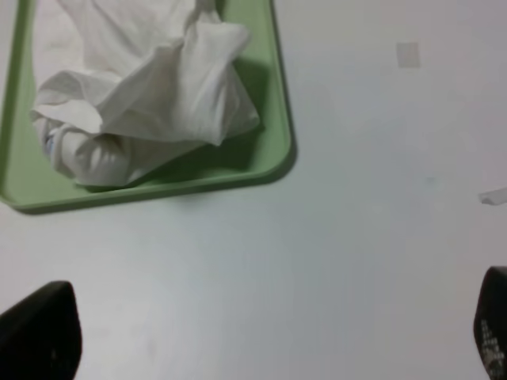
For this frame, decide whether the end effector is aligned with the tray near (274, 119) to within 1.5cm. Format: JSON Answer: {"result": false}
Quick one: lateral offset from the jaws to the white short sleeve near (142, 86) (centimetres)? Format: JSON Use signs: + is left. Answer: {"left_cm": 7.9}
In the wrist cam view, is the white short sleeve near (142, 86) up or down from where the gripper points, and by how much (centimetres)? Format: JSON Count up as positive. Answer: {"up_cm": 1.5}
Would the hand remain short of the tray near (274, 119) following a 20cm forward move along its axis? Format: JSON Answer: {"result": true}
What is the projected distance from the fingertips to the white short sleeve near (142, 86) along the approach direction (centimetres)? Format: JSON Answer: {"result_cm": 22.3}
